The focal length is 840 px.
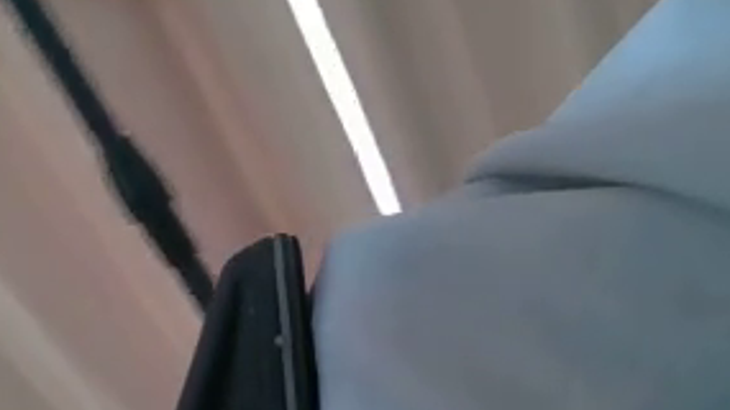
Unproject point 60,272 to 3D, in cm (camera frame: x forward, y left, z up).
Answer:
(81.7, 31.2, -6.7)

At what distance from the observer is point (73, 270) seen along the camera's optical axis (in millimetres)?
819

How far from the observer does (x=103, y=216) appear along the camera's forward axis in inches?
30.82

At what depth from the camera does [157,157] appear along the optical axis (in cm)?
75.5

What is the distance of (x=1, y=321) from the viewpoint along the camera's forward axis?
84.0cm

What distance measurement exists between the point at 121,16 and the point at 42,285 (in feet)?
1.012

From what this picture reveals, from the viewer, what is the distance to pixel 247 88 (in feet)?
2.349

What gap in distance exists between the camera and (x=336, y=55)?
706 millimetres

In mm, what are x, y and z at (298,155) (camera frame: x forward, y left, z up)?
(761, 62, 45)

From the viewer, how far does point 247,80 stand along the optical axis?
710mm

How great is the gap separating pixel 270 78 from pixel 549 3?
0.758ft

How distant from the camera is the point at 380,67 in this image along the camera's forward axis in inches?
28.51

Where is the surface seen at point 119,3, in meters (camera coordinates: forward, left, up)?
(0.666, 0.197, 0.161)

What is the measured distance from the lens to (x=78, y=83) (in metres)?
0.472
